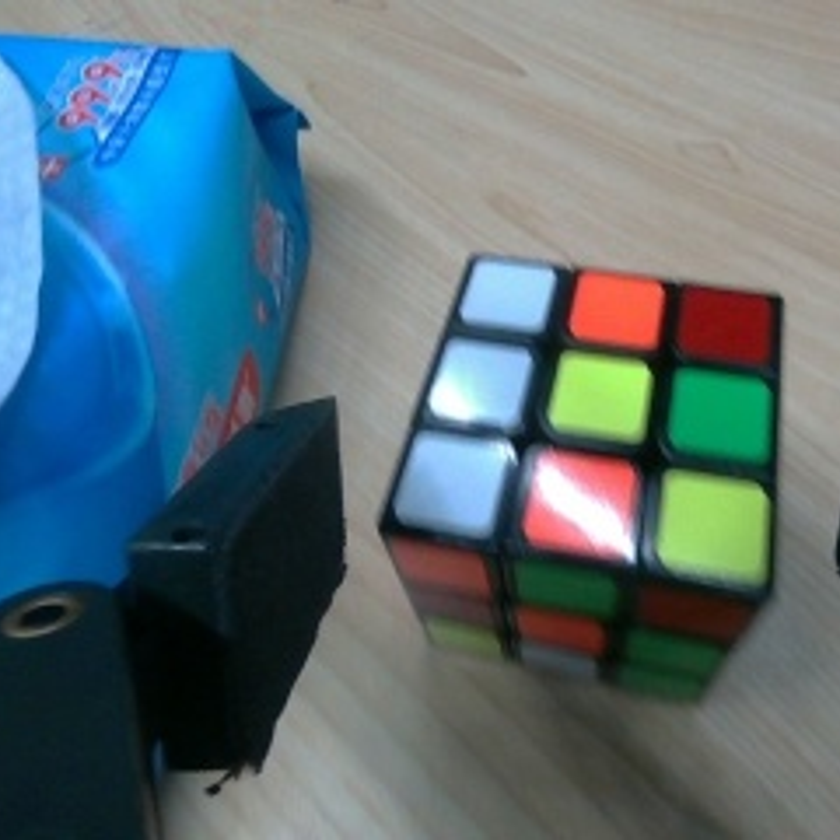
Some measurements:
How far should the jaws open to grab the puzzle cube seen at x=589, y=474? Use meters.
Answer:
Approx. 0.053 meters
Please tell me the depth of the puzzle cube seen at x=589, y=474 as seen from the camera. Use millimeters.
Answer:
Approx. 110 millimeters
